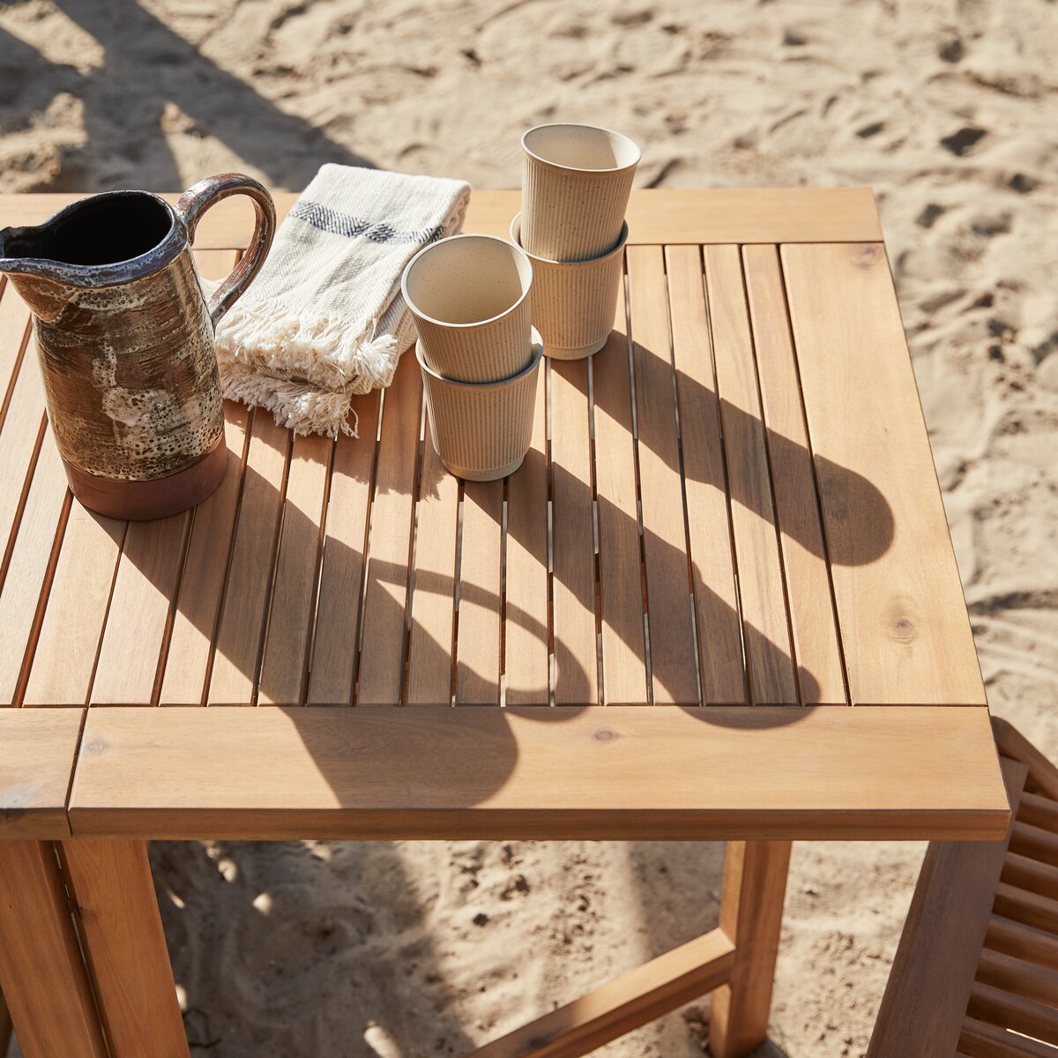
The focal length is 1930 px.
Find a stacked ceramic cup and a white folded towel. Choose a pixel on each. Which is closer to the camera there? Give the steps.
Stacked ceramic cup: pixel (475, 351), depth ≈ 121.1 cm
White folded towel: pixel (333, 296), depth ≈ 137.6 cm
Compare the depths: 121.1 < 137.6
Answer: stacked ceramic cup
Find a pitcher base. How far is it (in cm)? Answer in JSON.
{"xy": [149, 492], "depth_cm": 125.2}
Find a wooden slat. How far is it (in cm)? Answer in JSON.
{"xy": [540, 776], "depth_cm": 115.0}
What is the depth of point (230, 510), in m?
1.288
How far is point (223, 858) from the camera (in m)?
1.838
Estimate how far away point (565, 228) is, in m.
1.312
